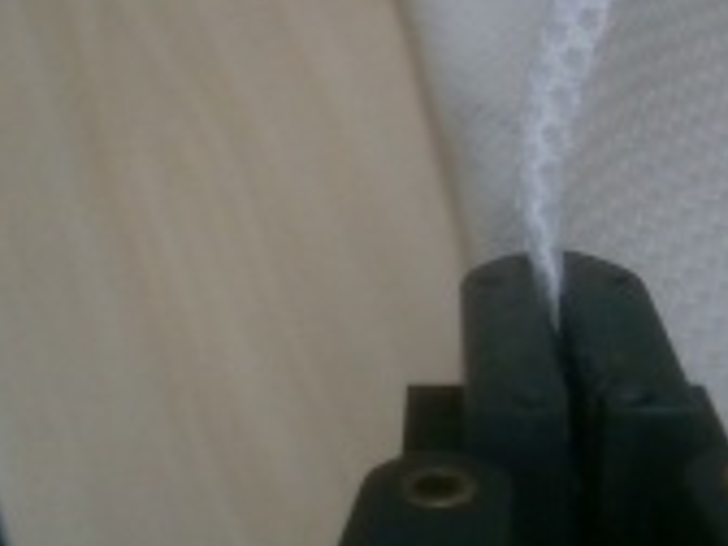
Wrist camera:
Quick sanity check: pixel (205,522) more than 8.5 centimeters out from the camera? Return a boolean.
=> True
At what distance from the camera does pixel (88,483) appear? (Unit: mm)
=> ~217 millimeters.
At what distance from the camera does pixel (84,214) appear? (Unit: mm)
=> ~237 millimeters.
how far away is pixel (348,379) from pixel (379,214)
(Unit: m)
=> ~0.041 meters.
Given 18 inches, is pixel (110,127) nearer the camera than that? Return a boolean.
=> True
